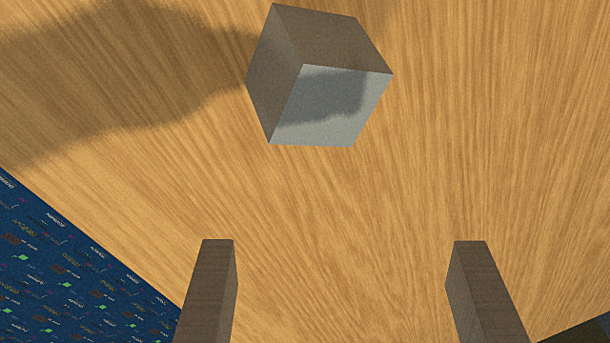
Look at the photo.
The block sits 9 inches from the camera.
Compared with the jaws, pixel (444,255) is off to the right.
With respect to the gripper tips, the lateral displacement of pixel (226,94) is 2 inches to the left.
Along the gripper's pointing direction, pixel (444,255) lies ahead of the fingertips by 10 inches.
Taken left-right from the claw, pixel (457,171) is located 4 inches to the right.
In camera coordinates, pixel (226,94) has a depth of 11 inches.
